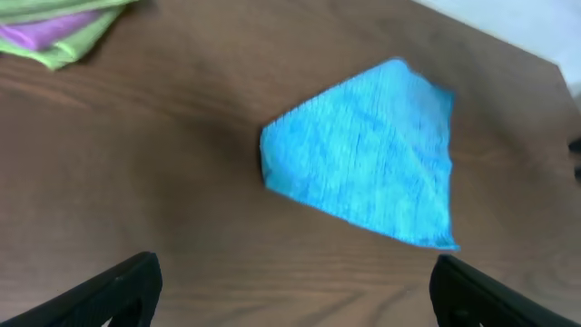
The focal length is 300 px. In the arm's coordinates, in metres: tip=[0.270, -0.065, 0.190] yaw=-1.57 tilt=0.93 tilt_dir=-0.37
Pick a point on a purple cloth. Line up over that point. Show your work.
Purple cloth: at (34, 35)
Where the gripper would land: (190, 276)
Gap right in the image ≈ -0.149 m
Gap up in the image ≈ 0.172 m
Image right, in the arm's axes = (cos(yaw), sin(yaw)) = (cos(-1.57), sin(-1.57)) = (0.001, -1.000)
Image up, in the arm's axes = (-sin(yaw), cos(yaw)) = (1.000, 0.001)
Move = gap right × image right + gap up × image up = -0.149 × (0.001, -1.000) + 0.172 × (1.000, 0.001) = (0.172, 0.149) m
Goal = tip + move = (0.270, -0.065) + (0.172, 0.149) = (0.442, 0.084) m
Distance to move = √(0.172² + 0.149²) = 0.228 m
Already lined up (within 0.02 m)? 0.228 ≥ 0.02, so no
